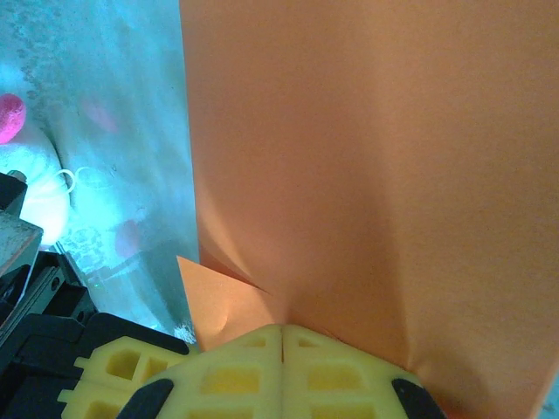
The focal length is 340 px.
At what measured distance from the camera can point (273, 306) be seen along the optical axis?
0.096 m

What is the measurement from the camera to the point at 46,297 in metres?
0.142

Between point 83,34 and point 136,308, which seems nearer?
point 83,34

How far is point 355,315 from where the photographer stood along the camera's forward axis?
2.91 inches

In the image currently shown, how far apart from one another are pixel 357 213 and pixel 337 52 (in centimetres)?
3.0

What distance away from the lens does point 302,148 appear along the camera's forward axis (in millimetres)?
73

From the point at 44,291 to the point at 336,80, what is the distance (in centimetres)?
14.4

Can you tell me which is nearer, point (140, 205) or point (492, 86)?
point (492, 86)

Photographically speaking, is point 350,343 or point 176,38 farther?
point 176,38

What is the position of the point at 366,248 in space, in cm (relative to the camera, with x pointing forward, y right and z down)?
(6.7, 1.7, 0.7)

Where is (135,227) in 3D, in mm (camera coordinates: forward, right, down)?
(178, -75, 7)

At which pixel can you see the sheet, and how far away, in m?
(376, 157), 0.060 m

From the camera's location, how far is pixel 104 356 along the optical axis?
0.122 m

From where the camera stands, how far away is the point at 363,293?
71 millimetres

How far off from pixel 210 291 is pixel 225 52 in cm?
7.4

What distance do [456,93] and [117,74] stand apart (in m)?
0.139

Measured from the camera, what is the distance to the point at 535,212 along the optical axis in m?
0.044

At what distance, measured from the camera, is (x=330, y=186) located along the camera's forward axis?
7.0 cm
